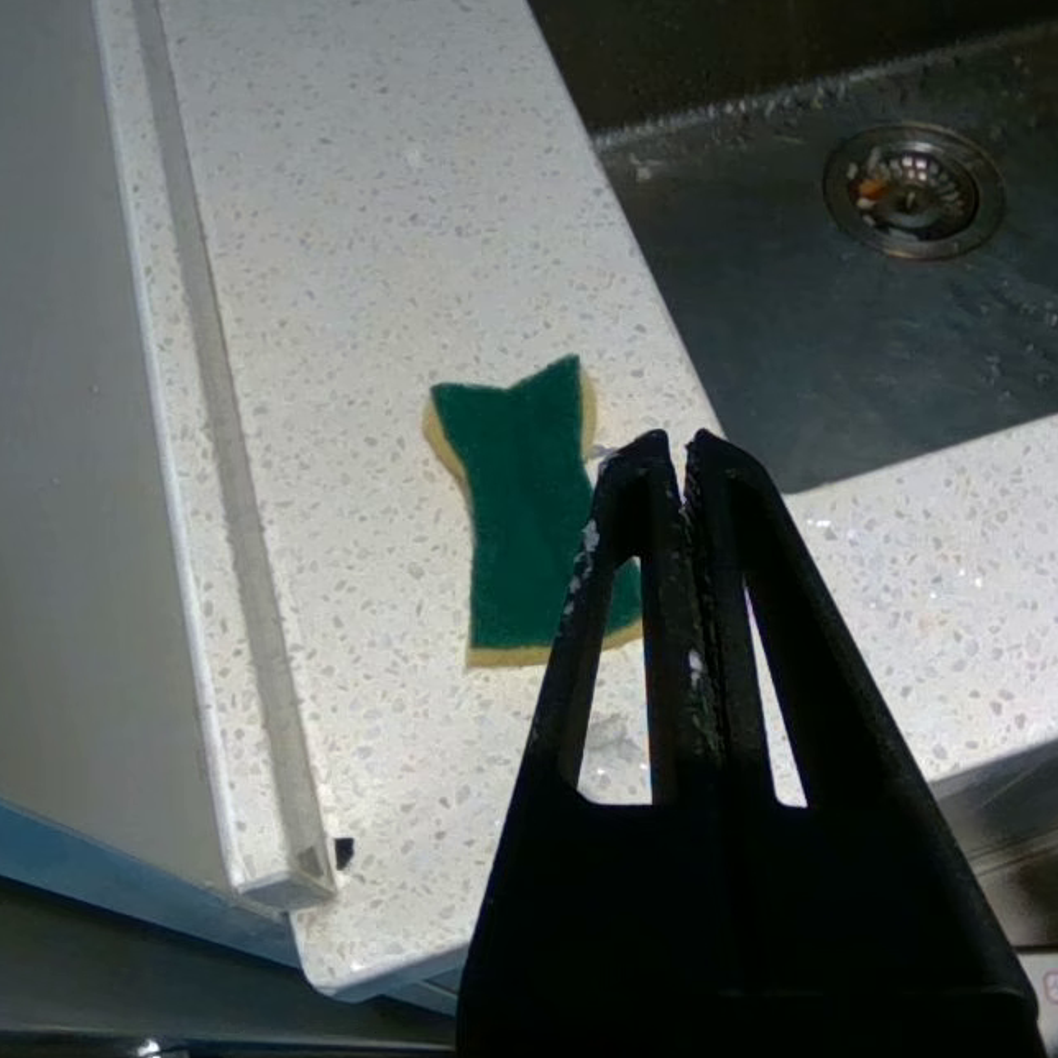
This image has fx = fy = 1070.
is the round drain at column 910, row 181 thinner than 22 centimetres across
yes

Distance from camera: which is greater, the round drain at column 910, row 181 or the sponge at column 510, row 436? Use a full sentence.
Between the round drain at column 910, row 181 and the sponge at column 510, row 436, the one lying at greater depth is the round drain.

Distance from the round drain at column 910, row 181 to the sponge at column 510, row 436? Use a full sentence.
The segment joining the sponge at column 510, row 436 and the round drain at column 910, row 181 has a length of 47.8 centimetres.

